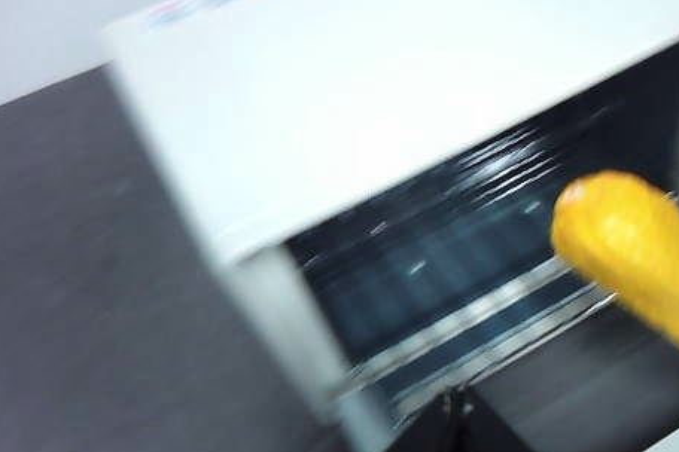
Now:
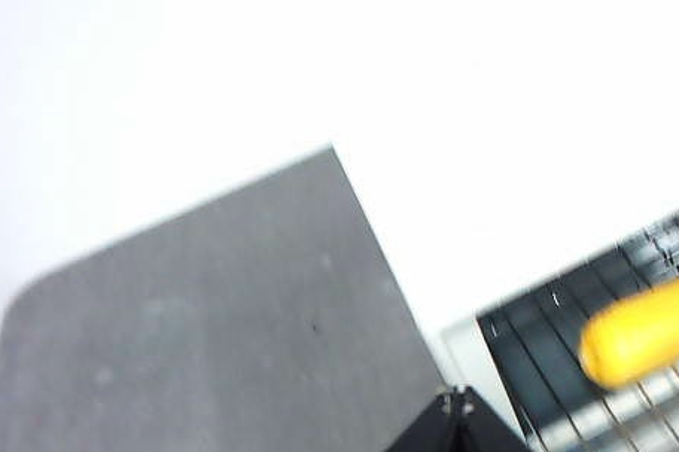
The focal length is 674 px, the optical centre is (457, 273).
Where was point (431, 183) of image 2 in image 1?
[232, 94]
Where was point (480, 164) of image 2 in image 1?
[288, 75]
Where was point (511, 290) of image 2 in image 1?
[324, 212]
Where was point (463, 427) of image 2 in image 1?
on the gripper
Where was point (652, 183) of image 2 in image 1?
[470, 101]
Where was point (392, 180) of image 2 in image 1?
[186, 90]
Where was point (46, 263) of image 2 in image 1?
out of view
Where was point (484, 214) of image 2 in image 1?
[294, 130]
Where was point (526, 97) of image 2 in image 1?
[339, 4]
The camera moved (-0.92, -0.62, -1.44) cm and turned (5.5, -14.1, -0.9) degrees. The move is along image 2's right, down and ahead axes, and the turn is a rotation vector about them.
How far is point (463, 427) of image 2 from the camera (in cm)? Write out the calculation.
Match in image 1: it moves with the camera, so can't triangulate
Depth ≈ 11.0 cm
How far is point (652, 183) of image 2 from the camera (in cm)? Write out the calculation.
Match in image 1: (470, 101)
Lens distortion: small
Without the rotation = (470, 101) rotated by (-5.5, 14.1, 0.9) degrees = (641, 165)
Parallax in y = 165 - 183 = -18 px
Pixels from centre = 165 - 273 = -108 px
Depth = (focal length × move down - pixels from centre × move ahead) / parallax = (674 × (-0.62) - (-108) × (-1.44)) / (-18) = (-417.88 - 155.52) / (-18) = -573.4 / (-18) = 31.9 cm
